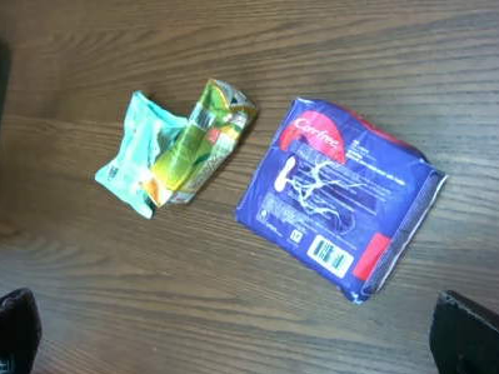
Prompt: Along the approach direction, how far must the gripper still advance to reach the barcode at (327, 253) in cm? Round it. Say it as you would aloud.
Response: Nineteen centimetres

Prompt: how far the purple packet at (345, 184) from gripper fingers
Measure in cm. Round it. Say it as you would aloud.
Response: Twenty-four centimetres

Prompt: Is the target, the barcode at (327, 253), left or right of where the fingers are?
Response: Right

